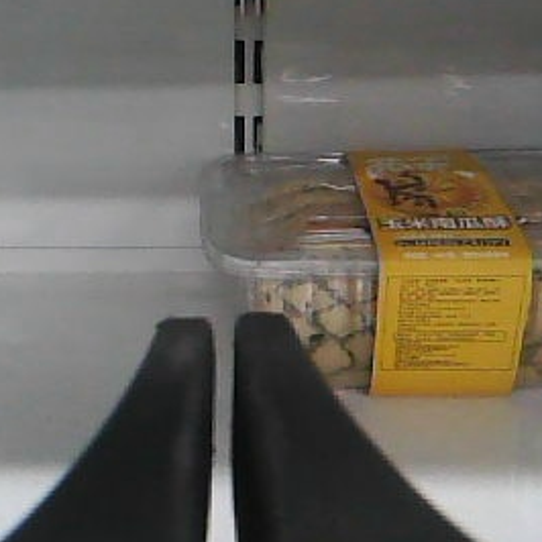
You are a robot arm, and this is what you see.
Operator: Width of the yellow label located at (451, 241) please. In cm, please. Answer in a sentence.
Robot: A gripper closing on the yellow label located at (451, 241) needs an opening of about 6.9 centimeters.
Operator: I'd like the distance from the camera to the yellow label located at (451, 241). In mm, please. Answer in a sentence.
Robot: The distance between the lens and the yellow label located at (451, 241) is 478 millimeters.
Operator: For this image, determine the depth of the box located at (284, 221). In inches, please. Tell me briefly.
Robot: The depth of the box located at (284, 221) is 20.4 inches.
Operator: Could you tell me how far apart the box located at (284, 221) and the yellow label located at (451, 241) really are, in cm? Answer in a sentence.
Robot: distance from the box located at (284, 221) to the yellow label located at (451, 241) is roughly 8.7 centimeters
